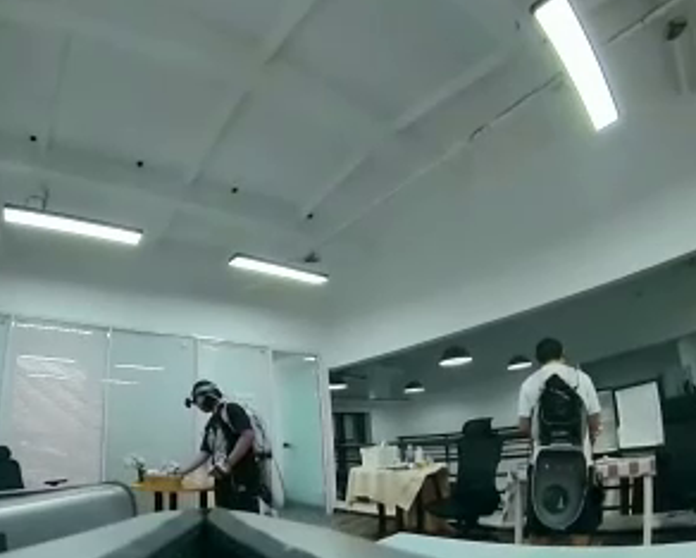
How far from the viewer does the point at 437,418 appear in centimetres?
638.6

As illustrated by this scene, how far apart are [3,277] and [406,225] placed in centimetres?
489.7

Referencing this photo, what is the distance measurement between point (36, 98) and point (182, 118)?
1.26 meters

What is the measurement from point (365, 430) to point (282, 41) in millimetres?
5688

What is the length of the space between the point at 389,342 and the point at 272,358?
1595mm

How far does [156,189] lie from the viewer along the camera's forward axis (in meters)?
3.24

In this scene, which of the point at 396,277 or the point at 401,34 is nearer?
the point at 401,34

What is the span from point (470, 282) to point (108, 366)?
4110mm

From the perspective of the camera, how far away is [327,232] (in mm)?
4948

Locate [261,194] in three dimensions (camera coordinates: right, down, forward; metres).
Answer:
(-0.939, -0.980, 4.045)

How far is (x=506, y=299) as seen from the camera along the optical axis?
12.962 ft

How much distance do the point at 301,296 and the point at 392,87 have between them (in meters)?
3.38

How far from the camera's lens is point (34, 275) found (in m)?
2.87

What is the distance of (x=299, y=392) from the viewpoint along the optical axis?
16.644 feet

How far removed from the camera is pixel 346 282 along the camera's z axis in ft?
18.26

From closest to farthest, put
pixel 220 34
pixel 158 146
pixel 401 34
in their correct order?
pixel 220 34
pixel 401 34
pixel 158 146

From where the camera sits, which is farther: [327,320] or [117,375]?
[327,320]

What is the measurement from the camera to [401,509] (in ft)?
10.55

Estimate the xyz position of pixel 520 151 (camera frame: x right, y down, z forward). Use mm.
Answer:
(1879, -1348, 3984)

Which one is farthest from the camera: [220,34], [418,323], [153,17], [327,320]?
[327,320]

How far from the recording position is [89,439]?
8.809ft

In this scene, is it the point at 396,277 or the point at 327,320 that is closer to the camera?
the point at 396,277

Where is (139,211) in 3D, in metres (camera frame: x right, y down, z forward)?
(-2.198, -0.825, 3.488)
